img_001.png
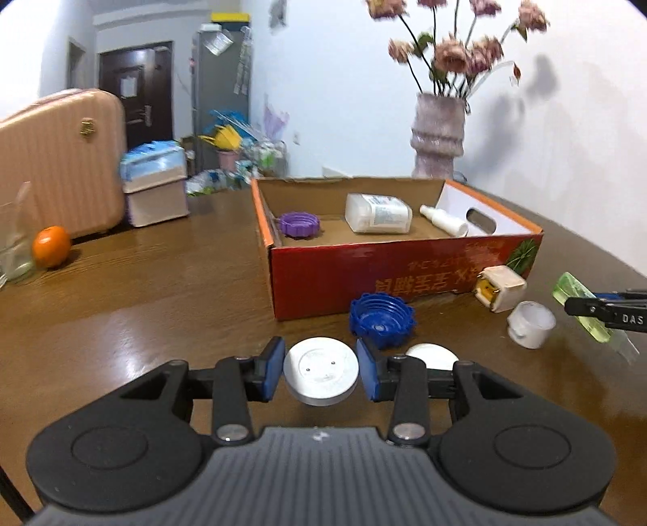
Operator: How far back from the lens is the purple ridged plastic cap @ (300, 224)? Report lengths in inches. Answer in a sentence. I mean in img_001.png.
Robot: The distance between the lens and the purple ridged plastic cap @ (300, 224) is 15.3 in.
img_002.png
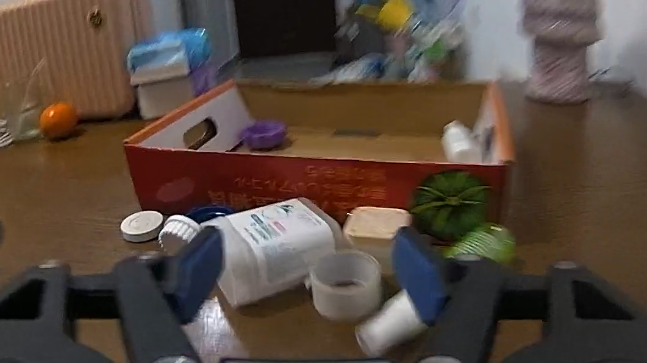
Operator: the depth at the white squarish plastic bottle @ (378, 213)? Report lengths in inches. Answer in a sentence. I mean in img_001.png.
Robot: From the lens, the white squarish plastic bottle @ (378, 213) is about 15.6 in away.
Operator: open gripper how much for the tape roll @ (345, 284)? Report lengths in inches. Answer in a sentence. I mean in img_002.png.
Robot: Measured across, the tape roll @ (345, 284) comes to 1.7 in.
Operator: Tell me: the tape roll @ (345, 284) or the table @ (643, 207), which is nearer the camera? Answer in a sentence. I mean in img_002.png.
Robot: Of the tape roll @ (345, 284) and the table @ (643, 207), the shallower in depth is the tape roll.
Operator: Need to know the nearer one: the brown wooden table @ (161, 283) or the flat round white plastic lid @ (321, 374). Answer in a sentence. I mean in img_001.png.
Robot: From the camera's viewpoint, the closer of the brown wooden table @ (161, 283) and the flat round white plastic lid @ (321, 374) is the flat round white plastic lid.
